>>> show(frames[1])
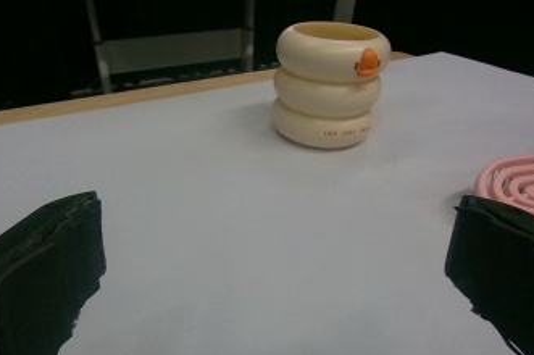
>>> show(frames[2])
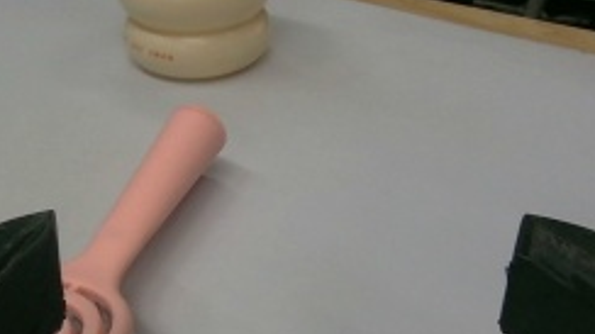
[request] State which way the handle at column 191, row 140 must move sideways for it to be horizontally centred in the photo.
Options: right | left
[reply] right
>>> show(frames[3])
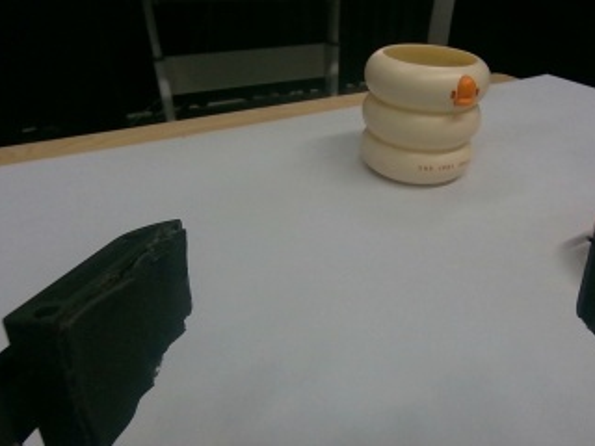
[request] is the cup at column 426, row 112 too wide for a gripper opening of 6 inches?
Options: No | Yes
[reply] No
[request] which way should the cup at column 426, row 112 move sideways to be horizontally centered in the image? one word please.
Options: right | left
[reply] left
